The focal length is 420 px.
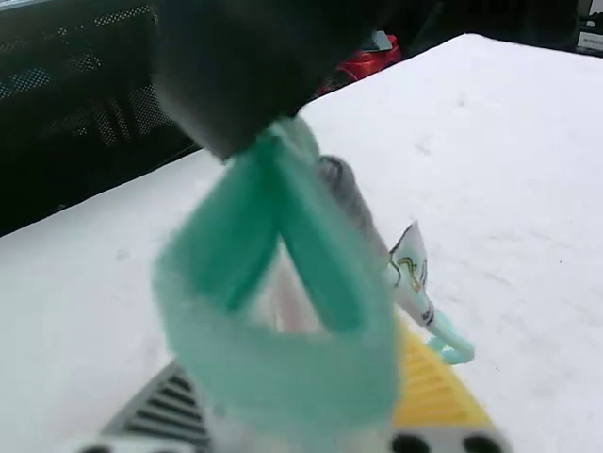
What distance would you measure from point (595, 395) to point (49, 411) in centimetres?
32.9

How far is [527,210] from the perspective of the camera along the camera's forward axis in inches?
13.64

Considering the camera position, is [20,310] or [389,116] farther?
[389,116]

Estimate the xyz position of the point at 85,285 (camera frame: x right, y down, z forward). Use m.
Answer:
(-0.185, 0.051, 0.365)

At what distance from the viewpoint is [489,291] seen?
292 millimetres

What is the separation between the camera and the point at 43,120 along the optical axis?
0.533 m

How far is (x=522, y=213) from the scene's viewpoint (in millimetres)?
346

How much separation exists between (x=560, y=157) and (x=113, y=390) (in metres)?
0.417

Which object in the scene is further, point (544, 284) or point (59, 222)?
point (59, 222)

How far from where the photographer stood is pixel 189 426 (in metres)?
0.079

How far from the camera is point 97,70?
0.532m

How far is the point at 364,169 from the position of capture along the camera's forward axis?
0.430m

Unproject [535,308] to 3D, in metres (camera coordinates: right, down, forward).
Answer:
(0.151, 0.053, 0.276)

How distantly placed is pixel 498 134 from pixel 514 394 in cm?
28.8

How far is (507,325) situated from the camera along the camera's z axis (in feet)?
0.884

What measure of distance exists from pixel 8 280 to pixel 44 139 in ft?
0.775

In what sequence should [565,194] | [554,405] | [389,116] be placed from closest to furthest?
1. [554,405]
2. [565,194]
3. [389,116]

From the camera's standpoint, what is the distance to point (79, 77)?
52.6 centimetres

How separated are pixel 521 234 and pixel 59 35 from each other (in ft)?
1.710

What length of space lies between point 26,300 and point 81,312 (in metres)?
0.061

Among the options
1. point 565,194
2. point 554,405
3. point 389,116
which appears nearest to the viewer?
point 554,405

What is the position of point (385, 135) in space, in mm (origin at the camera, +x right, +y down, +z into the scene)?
(92, -100, 472)
